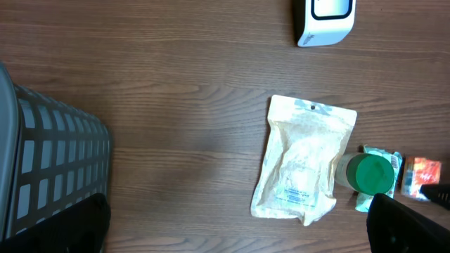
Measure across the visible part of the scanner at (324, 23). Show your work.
Real size ≈ 10.8 cm
Edges: (292, 23), (354, 23)
Size in pixels = 354 − 292 = 62 px
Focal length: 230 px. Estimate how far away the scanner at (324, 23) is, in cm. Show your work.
Distance from the camera = focal length × real size / size in pixels = 230 × 10.8 / 62 = 40.1 cm
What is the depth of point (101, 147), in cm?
34.8
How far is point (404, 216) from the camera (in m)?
0.07
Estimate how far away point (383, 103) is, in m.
0.46
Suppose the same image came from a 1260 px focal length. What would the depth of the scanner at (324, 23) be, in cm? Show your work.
Distance from the camera = focal length × real size / size in pixels = 1260 × 10.8 / 62 = 219.5 cm
